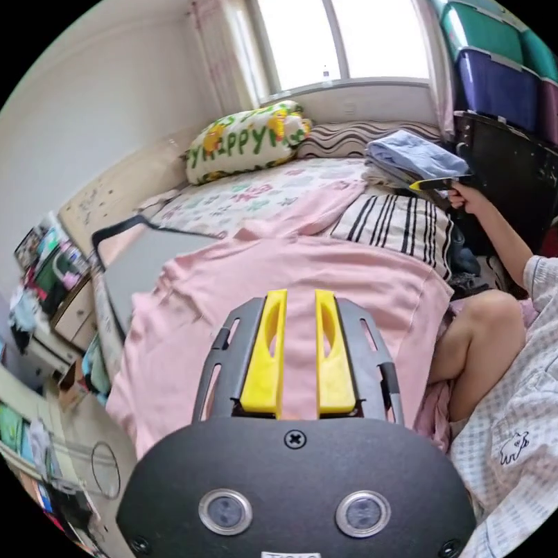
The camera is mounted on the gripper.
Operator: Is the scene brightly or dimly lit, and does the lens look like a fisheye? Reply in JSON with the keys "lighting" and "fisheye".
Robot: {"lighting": "bright", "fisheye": true}
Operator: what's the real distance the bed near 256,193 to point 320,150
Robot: 66.3 centimeters
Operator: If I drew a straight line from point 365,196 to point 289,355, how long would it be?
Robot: 62.5 centimeters
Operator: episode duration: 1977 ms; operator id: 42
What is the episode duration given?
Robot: The episode duration is 1977 ms.
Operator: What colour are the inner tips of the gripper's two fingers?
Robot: The inner tips of the gripper's fingers are yellow.
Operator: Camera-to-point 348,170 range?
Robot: 91.7 centimeters
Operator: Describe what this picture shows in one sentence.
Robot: A gripper with two fingers faces a pink garment spread out on a bed in a cluttered bedroom, while a person sits at the right beside a pile of folded clothes.
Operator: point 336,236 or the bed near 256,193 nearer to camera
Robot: point 336,236
